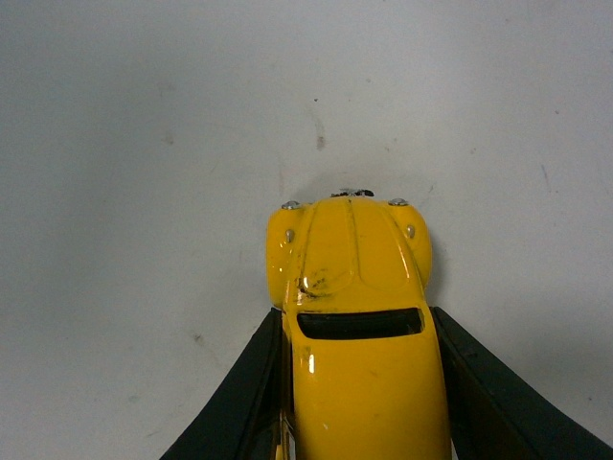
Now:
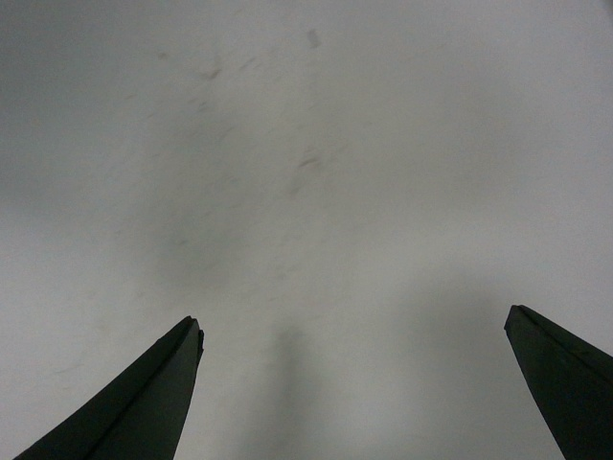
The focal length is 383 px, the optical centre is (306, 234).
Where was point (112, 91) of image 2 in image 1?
[103, 375]
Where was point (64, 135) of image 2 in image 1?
[17, 436]
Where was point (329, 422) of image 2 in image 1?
out of view
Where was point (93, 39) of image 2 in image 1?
[105, 289]
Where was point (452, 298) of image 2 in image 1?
out of view
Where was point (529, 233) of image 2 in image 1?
out of view
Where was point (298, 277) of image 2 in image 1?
out of view
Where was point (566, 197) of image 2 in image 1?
out of view
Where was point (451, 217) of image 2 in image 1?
out of view
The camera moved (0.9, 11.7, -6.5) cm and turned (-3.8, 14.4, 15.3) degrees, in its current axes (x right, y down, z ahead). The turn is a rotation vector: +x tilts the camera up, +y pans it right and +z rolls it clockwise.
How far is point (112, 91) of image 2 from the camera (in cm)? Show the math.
Match in image 1: (103, 375)
Lens distortion: small
Corrected for the turn = (103, 375) rotated by (3.8, -14.4, -15.3) degrees = (20, 437)
Parallax in y = 437 - 91 = 346 px
Pixels from centre = 437 - 234 = 203 px
Depth = (focal length * move down - pixels from centre * move ahead) / parallax = (383 * 11.7 - 203 * (-6.5)) / 346 = (4481.1 - (-1319.5)) / 346 = 5800.6 / 346 = 16.8 cm
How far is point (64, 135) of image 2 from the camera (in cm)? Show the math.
Match in image 1: (17, 436)
Lens distortion: small
Corrected for the turn = (17, 436) rotated by (3.8, -14.4, -15.3) degrees = (-71, 544)
Parallax in y = 544 - 135 = 409 px
Pixels from centre = 544 - 234 = 310 px
Depth = (focal length * move down - pixels from centre * move ahead) / parallax = (383 * 11.7 - 310 * (-6.5)) / 409 = (4481.1 - (-2015)) / 409 = 6496.1 / 409 = 15.9 cm
